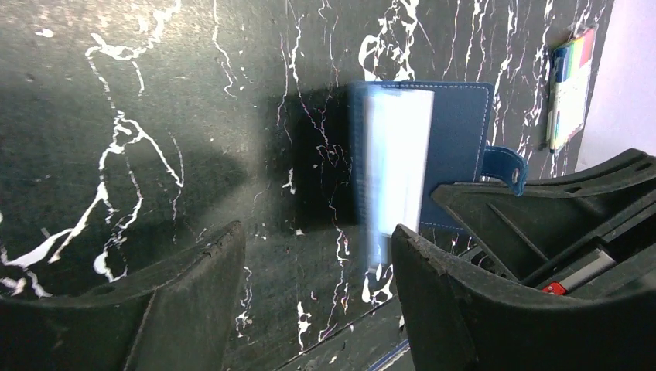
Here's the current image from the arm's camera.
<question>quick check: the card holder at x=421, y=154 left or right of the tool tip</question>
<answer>right</answer>
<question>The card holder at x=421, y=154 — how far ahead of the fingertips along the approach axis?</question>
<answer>0.055 metres</answer>
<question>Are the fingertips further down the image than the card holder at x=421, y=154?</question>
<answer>yes</answer>
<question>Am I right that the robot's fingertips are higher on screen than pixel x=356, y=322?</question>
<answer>yes</answer>
